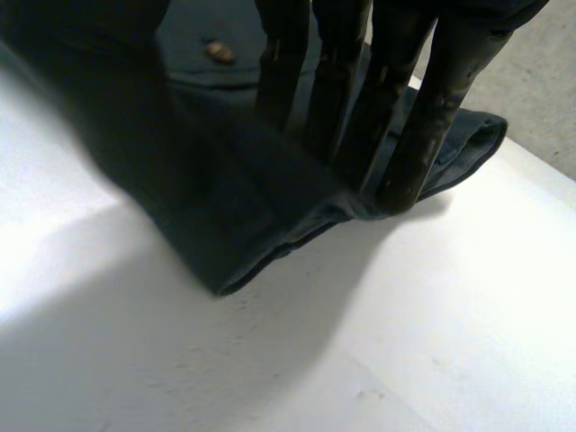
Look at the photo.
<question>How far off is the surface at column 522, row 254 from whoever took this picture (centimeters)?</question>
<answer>Somewhere near 23.4cm.</answer>
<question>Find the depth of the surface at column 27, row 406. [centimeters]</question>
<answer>Around 8.1cm.</answer>
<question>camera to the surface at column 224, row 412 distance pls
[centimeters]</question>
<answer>Close to 9.5cm.</answer>
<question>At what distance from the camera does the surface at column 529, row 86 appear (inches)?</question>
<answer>It's roughly 19.8in from the lens.</answer>
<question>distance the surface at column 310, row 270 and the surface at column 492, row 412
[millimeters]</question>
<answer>Straight line: 89mm.</answer>
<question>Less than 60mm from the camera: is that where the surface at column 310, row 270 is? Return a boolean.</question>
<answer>False</answer>
